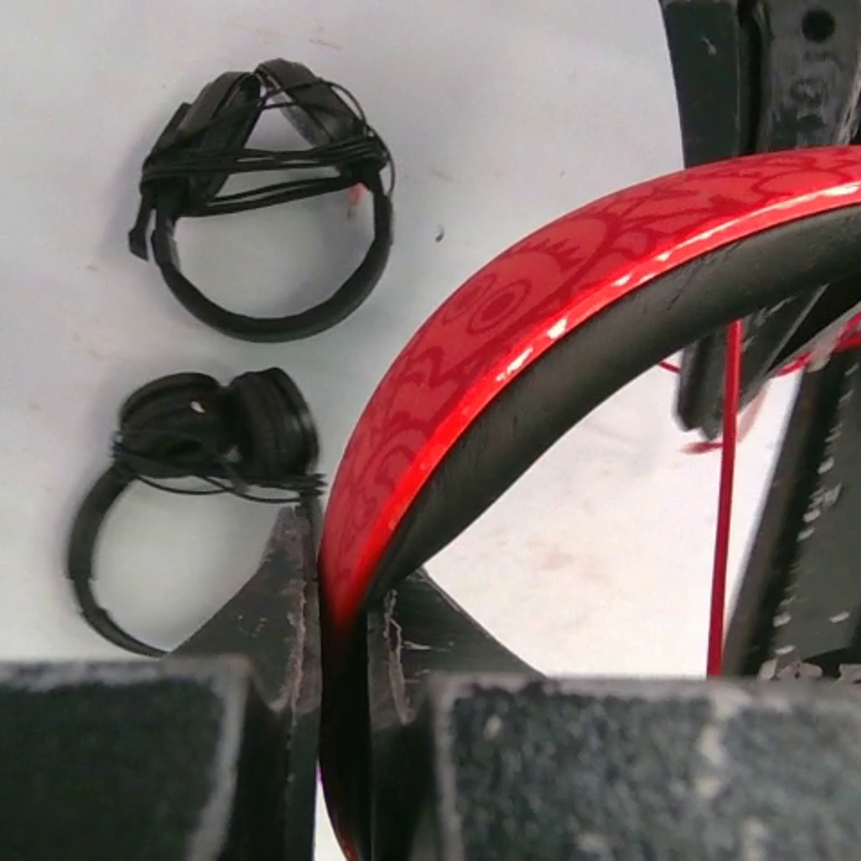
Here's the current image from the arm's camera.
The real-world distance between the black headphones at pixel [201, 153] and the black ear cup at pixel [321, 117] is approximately 8 cm.
